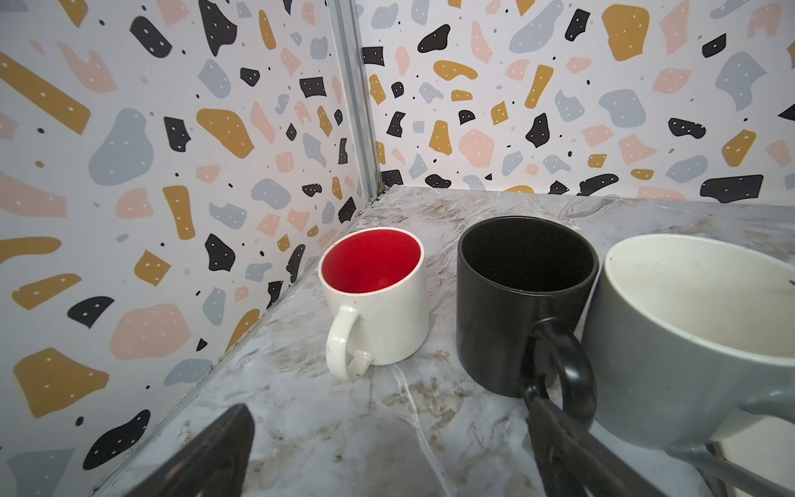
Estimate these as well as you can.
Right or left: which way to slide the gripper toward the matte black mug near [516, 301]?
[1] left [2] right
[2] right
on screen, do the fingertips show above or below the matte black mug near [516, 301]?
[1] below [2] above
[1] below
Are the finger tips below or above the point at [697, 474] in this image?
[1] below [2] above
[2] above
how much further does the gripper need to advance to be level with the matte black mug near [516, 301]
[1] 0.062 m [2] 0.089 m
[1] 0.062 m
